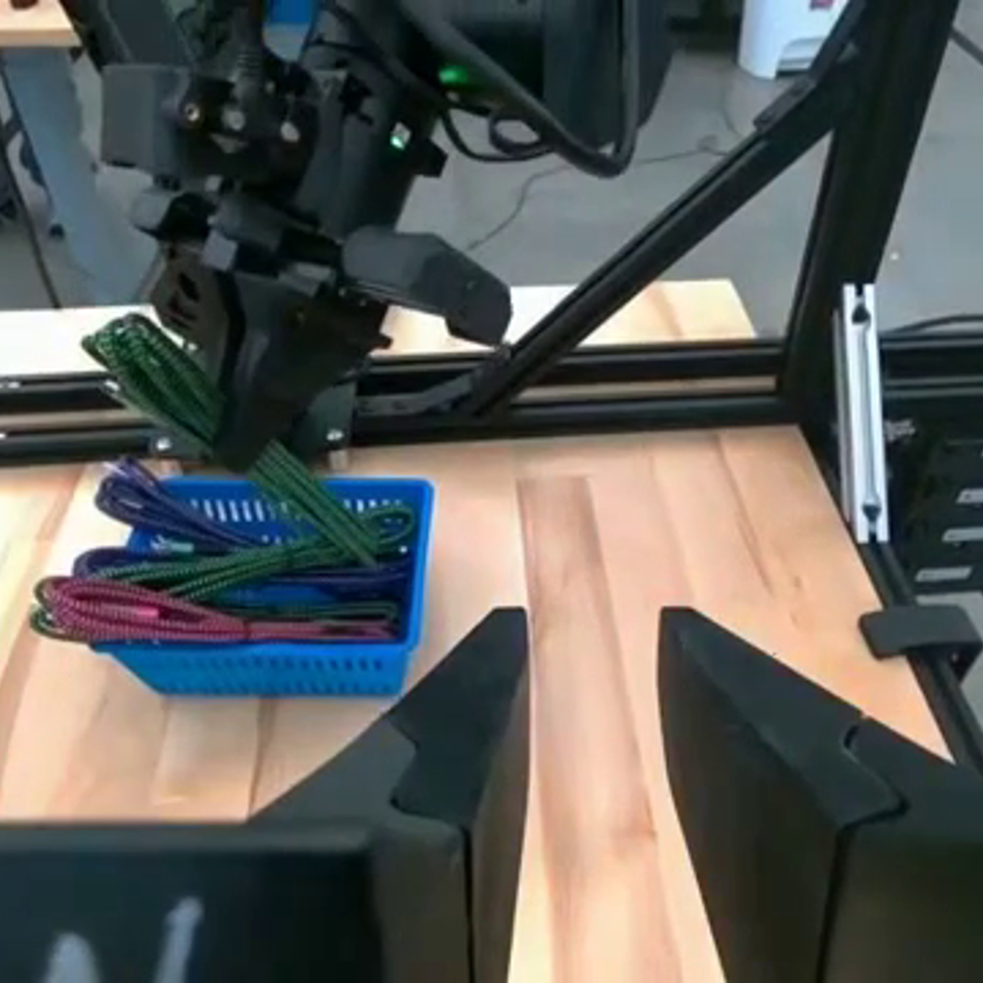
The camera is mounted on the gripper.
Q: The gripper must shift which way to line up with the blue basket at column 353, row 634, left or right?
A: left
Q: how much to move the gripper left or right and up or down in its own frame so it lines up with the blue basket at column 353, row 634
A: left by 0.088 m and down by 0.146 m
